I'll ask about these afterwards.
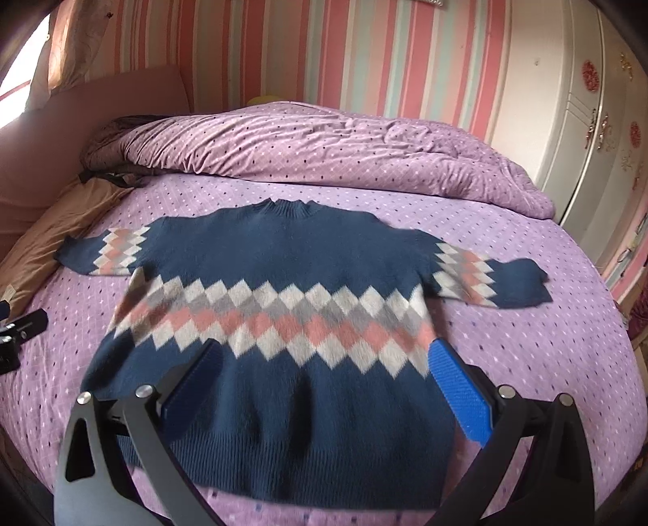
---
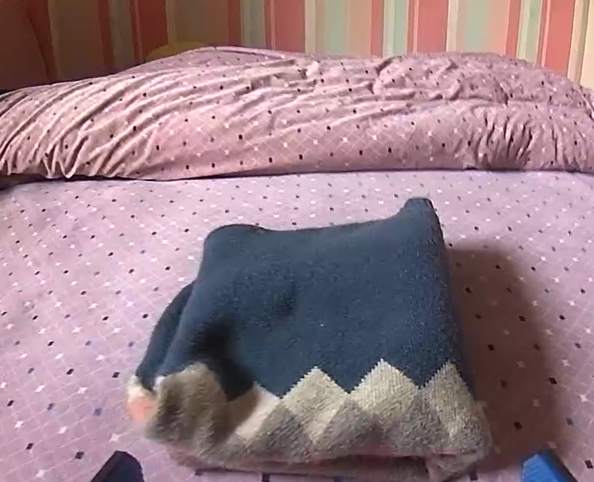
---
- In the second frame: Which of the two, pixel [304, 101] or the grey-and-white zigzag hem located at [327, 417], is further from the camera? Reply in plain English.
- As for pixel [304, 101] and the grey-and-white zigzag hem located at [327, 417], the farther away is pixel [304, 101].
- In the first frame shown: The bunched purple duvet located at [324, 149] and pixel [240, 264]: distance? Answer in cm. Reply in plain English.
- Measured point to point, the bunched purple duvet located at [324, 149] and pixel [240, 264] are 44.9 cm apart.
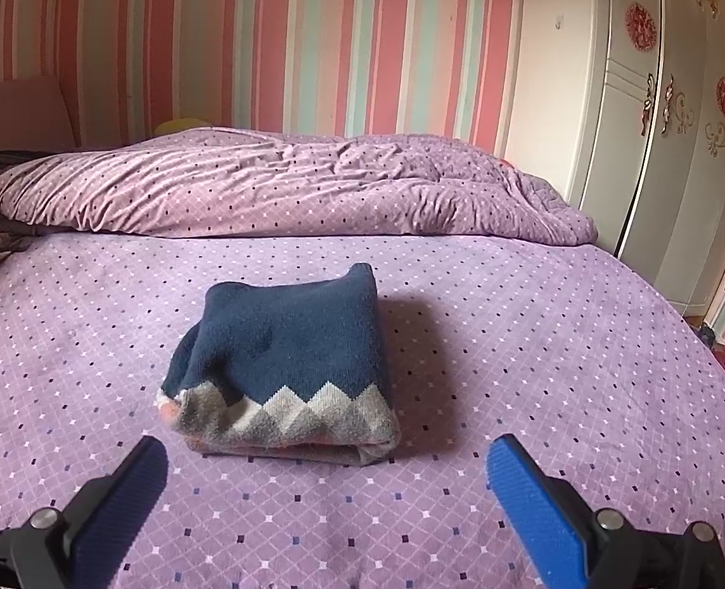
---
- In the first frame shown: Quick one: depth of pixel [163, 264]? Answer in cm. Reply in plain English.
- Pixel [163, 264] is at a depth of 41.5 cm.
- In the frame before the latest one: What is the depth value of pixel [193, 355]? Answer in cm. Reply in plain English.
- The camera depth at pixel [193, 355] is 30.4 cm.
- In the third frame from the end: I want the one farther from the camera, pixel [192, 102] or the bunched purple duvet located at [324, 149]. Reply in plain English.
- Given pixel [192, 102] and the bunched purple duvet located at [324, 149], the farther one from the lens is pixel [192, 102].
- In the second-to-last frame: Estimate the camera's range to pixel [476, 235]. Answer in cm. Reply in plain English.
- From the lens, pixel [476, 235] is about 61.4 cm away.
